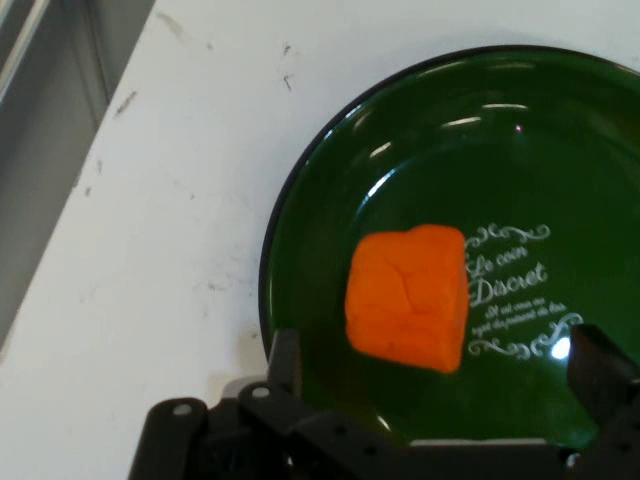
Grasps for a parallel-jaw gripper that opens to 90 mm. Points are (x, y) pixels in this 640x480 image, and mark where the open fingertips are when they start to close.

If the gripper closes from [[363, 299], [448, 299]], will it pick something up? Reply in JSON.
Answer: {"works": false, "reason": "too_narrow"}

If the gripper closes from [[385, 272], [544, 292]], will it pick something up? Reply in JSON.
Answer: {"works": false, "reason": "finger_hits_object"}

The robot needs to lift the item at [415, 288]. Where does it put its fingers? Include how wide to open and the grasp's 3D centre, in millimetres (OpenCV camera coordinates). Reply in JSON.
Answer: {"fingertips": [[331, 290], [484, 303]], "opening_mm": 69, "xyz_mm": [39, 26, 277]}

